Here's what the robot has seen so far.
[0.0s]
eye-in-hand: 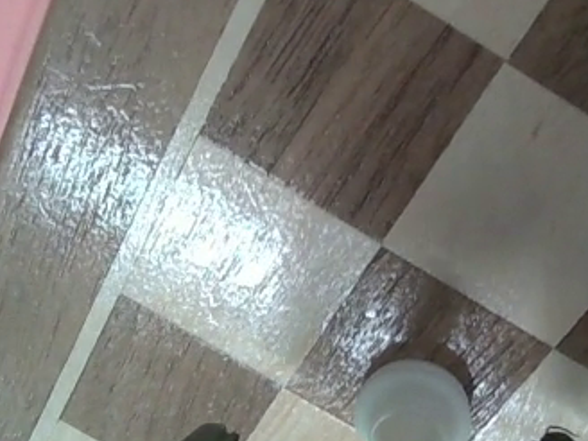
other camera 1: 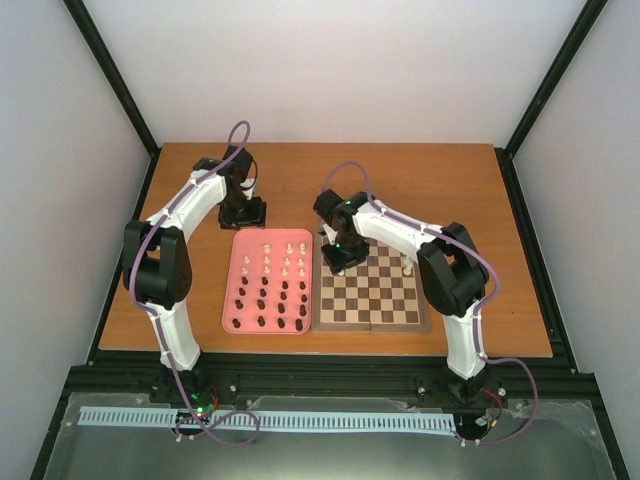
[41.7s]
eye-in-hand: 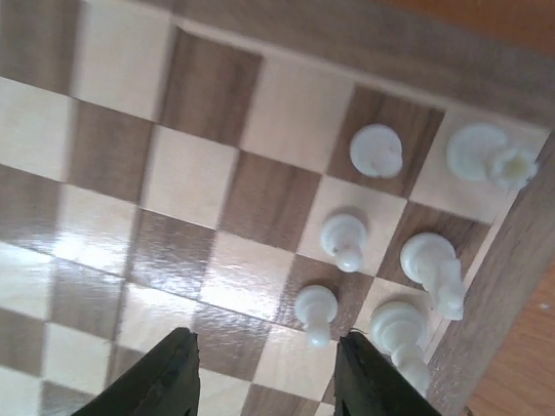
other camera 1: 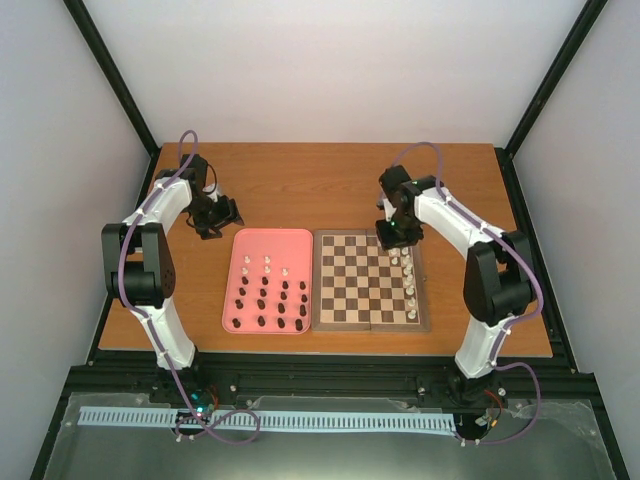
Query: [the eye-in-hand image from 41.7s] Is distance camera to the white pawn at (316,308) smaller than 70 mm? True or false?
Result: false
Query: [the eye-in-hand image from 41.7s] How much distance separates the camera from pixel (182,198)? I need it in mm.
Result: It's roughly 140 mm from the lens.
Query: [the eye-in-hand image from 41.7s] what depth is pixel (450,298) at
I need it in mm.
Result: I'd estimate 114 mm.
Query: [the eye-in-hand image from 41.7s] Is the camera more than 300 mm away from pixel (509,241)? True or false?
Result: false
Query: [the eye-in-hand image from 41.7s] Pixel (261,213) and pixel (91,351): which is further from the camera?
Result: Pixel (91,351) is further away.
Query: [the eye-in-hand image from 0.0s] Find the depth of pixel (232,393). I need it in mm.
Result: Estimated at 116 mm.
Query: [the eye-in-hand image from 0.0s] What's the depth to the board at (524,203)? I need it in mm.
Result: I'd estimate 91 mm.
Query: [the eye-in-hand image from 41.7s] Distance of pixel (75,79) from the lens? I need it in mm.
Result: It's about 130 mm away.
